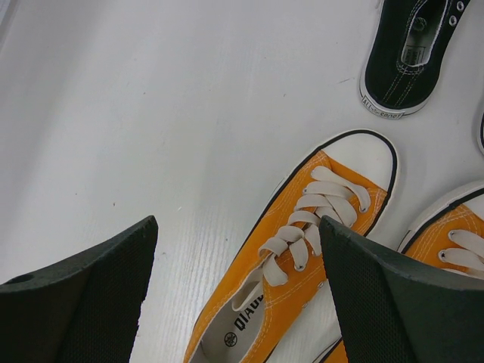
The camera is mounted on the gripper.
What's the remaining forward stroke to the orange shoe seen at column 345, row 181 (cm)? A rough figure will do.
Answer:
About 7 cm
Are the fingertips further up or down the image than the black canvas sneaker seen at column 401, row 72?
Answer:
Down
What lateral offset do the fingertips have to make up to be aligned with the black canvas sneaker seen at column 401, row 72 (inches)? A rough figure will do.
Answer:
5 in right
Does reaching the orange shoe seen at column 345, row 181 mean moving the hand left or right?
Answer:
Right
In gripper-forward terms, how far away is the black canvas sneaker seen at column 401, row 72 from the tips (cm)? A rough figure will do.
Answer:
About 12 cm
